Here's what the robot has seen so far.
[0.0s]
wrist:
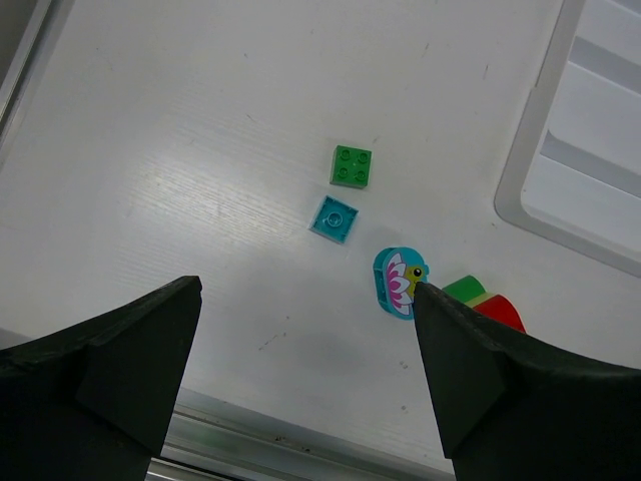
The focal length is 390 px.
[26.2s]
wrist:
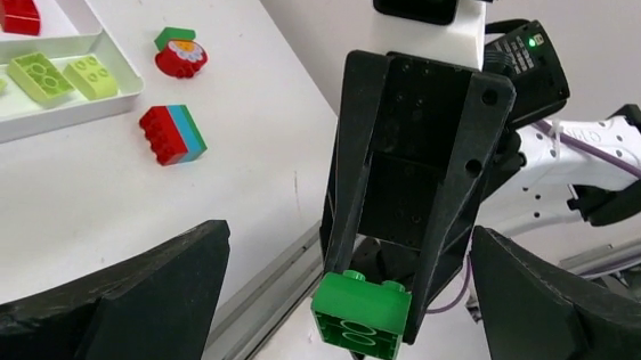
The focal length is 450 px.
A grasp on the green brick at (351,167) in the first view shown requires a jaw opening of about 33 mm.
